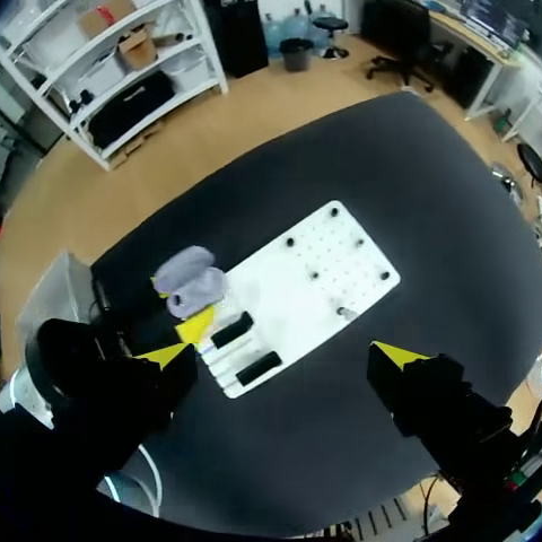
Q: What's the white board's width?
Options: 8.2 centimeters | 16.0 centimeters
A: 16.0 centimeters
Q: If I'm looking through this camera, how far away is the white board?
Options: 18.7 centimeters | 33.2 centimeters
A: 33.2 centimeters
